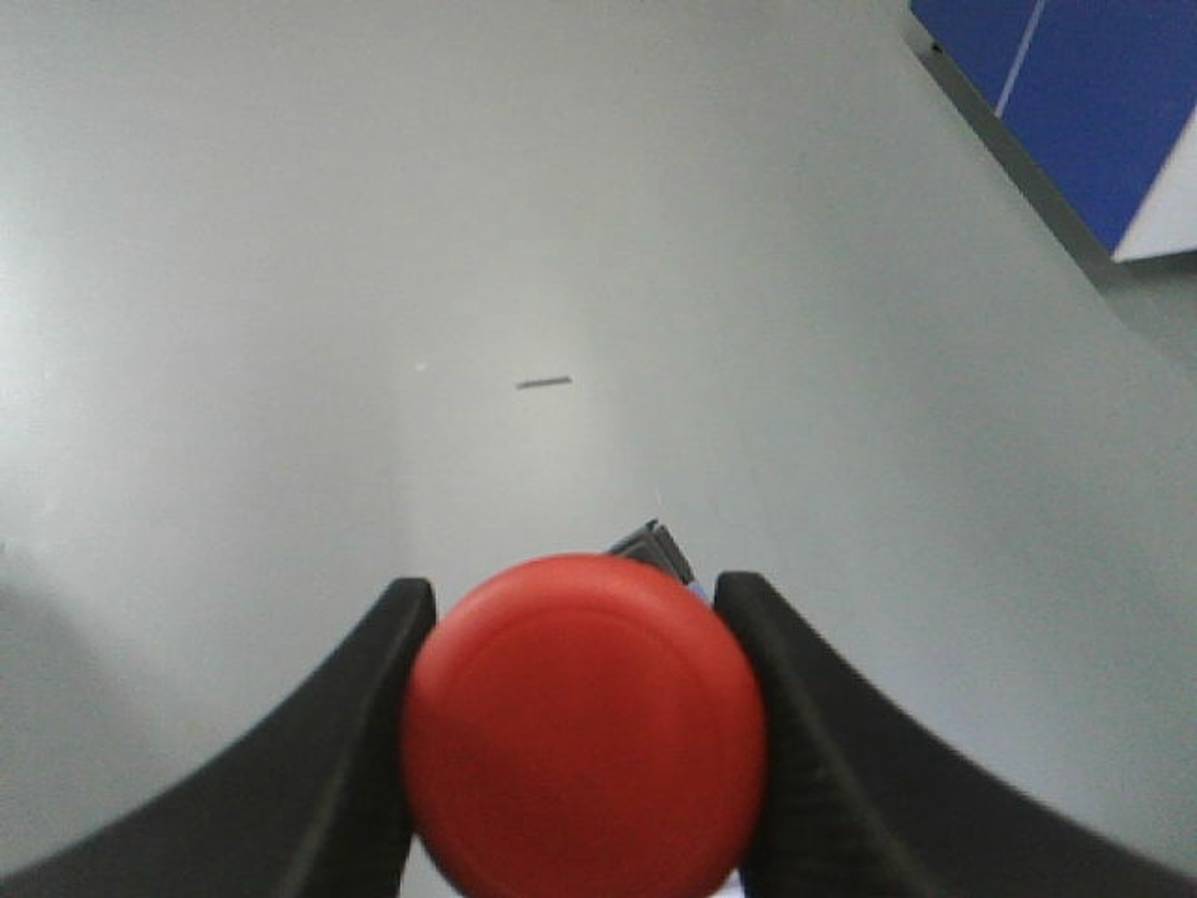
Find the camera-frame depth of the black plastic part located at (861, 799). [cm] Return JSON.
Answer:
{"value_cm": 7.9}
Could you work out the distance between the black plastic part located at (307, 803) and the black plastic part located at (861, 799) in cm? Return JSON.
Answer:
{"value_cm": 4.7}
